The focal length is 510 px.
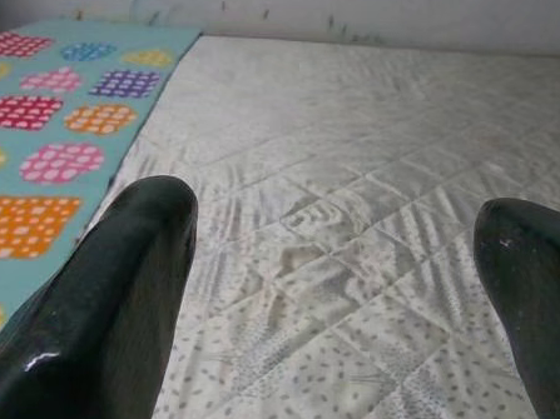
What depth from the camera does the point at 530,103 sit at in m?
1.103

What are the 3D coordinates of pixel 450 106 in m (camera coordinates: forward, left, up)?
(1.059, -0.364, 0.218)

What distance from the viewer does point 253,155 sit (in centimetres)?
85.2

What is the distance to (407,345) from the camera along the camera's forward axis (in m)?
0.541

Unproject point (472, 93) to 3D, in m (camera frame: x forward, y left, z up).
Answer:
(1.127, -0.440, 0.264)

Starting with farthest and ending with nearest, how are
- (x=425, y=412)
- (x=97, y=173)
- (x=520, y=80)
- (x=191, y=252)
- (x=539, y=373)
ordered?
(x=520, y=80), (x=97, y=173), (x=425, y=412), (x=191, y=252), (x=539, y=373)

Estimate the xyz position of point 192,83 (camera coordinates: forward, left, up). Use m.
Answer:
(1.090, 0.186, 0.271)

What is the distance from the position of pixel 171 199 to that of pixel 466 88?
1.187 meters

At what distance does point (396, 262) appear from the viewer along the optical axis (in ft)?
2.133

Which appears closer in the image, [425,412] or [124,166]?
[425,412]

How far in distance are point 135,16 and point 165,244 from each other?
144.5 centimetres

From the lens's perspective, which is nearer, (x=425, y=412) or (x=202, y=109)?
(x=425, y=412)

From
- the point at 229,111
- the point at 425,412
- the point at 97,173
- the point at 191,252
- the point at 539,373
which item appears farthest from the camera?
the point at 229,111

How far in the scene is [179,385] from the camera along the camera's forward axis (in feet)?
1.628

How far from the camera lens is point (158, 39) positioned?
1.291m

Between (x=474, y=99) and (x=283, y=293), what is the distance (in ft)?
2.432

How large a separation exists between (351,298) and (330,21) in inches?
38.91

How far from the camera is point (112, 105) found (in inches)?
38.56

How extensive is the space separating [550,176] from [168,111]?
69.6 centimetres

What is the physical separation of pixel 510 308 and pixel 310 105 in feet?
3.174

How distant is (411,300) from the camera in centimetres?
59.4

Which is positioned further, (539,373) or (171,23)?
(171,23)

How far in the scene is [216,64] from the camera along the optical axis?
3.901 ft
